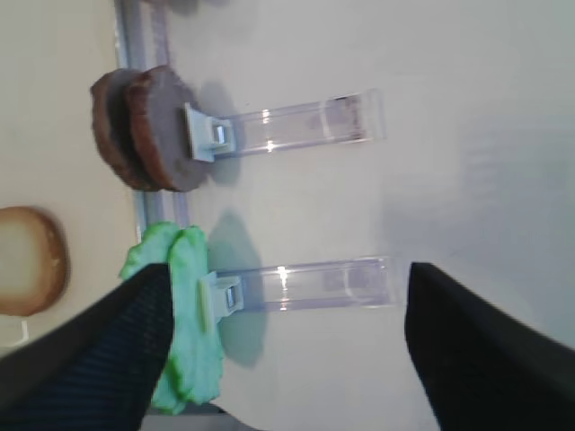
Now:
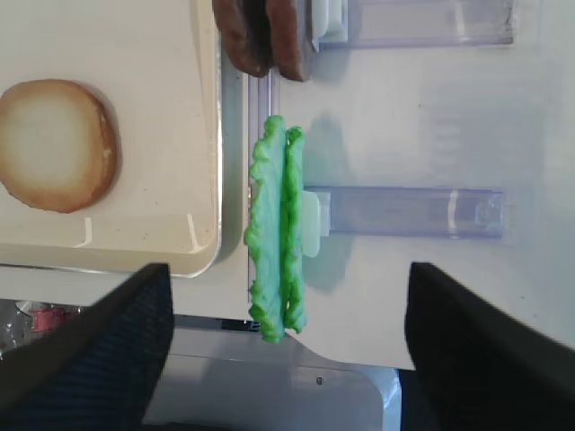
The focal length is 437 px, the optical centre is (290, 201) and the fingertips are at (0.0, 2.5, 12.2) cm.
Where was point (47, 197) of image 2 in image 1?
[10, 305]
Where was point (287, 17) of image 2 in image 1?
[151, 151]
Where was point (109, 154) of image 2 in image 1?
[57, 263]
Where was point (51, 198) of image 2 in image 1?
[13, 305]
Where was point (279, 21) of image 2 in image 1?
[147, 154]
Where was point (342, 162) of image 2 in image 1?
[248, 249]
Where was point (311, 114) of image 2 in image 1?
[217, 212]
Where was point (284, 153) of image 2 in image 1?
[166, 252]
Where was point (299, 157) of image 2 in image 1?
[185, 252]
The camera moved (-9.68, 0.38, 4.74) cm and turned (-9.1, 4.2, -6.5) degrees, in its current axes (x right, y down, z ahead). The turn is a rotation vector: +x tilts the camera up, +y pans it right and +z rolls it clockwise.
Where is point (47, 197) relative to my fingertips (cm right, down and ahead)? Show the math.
In image 1: (10, 305)
Lens distortion: small
With the camera's turn undone = (10, 305) rotated by (9.1, -4.2, 6.5) degrees = (-38, 202)
Disparity in x = -38 - 47 = -85 px
Pixels from centre = -38 - 290 = -328 px
Depth = (focal length * move right - pixels from centre * move ahead) / disparity = (437 * (-9.68) - (-328) * 4.74) / (-85) = (-4230.16 - (-1554.72)) / (-85) = -2675.44 / (-85) = 31.5 cm
Right of the camera ~ -17.3 cm
Down from the camera ~ -0.3 cm
Offset = (right, down, depth) - fingertips = (-17.3, -0.3, 31.5) - (0.0, 2.5, 12.2) = (-17.3, -2.8, 19.3) cm
Between the fingers? no
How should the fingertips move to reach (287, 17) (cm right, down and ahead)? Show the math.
In image 1: (151, 151)
Lens distortion: small
With the camera's turn undone = (151, 151) rotated by (9.1, -4.2, 6.5) degrees = (120, 58)
Disparity in x = 120 - 287 = -167 px
Pixels from centre = 120 - 290 = -170 px
Depth = (focal length * move right - pixels from centre * move ahead) / disparity = (437 * (-9.68) - (-170) * 4.74) / (-167) = (-4230.16 - (-805.8)) / (-167) = -3424.36 / (-167) = 20.5 cm
Right of the camera = (x - centre x) * depth / focal length = (287 - 290) * 20.5 / 437 = -0.1 cm
Down from the camera = (y - centre y) * depth / focal length = (17 - 201) * 20.5 / 437 = -8.6 cm
Offset = (right, down, depth) - fingertips = (-0.1, -8.6, 20.5) - (0.0, 2.5, 12.2) = (-0.1, -11.1, 8.3) cm
Between the fingers? no
